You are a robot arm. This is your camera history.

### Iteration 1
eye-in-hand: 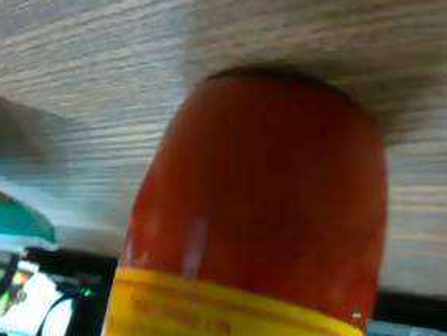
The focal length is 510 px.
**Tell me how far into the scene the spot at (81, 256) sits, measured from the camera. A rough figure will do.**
The spot at (81, 256) sits about 547 millimetres away.


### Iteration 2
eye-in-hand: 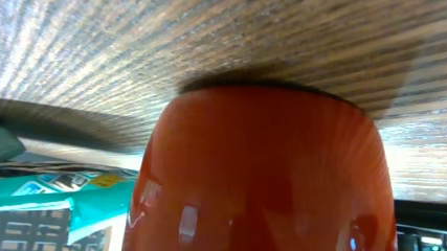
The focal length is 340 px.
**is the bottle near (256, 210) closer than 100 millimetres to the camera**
yes

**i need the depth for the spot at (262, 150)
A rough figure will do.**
61 millimetres or so.

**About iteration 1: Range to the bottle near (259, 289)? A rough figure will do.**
Maybe 93 millimetres.

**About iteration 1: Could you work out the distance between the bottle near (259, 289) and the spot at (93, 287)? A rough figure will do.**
They're about 448 millimetres apart.

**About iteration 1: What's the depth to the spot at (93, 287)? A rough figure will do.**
Around 510 millimetres.

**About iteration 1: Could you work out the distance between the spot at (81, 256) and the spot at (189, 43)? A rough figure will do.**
approx 471 millimetres

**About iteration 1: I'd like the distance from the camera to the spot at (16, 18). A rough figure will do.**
125 millimetres.

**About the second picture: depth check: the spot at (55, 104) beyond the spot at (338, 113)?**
yes

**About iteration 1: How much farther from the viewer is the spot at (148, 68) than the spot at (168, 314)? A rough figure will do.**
The gap is 35 millimetres.

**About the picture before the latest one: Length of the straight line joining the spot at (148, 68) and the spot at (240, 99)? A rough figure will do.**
Roughly 34 millimetres.

